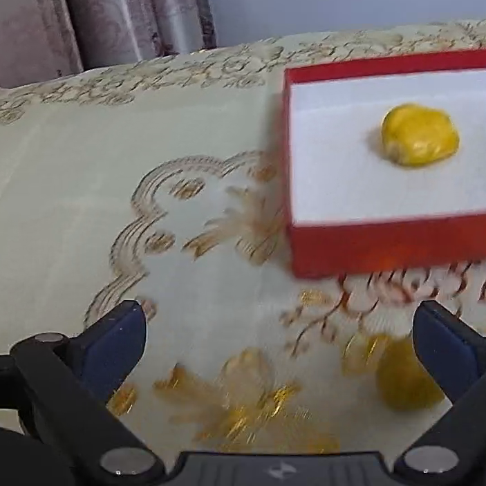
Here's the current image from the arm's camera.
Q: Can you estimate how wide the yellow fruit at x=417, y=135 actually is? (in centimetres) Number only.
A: 4.7
